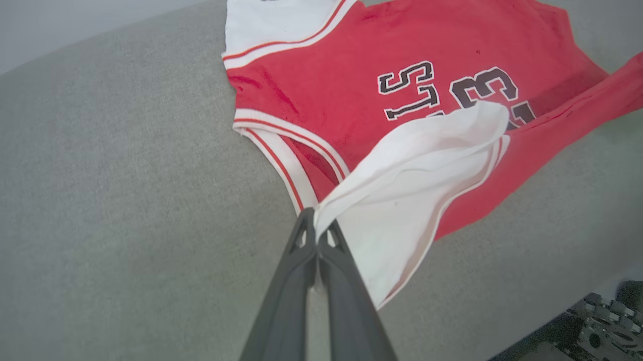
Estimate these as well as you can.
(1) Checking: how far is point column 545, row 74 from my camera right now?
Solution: Roughly 29.4 cm
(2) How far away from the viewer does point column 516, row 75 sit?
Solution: Roughly 29.3 cm
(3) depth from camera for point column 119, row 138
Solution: Roughly 26.9 cm
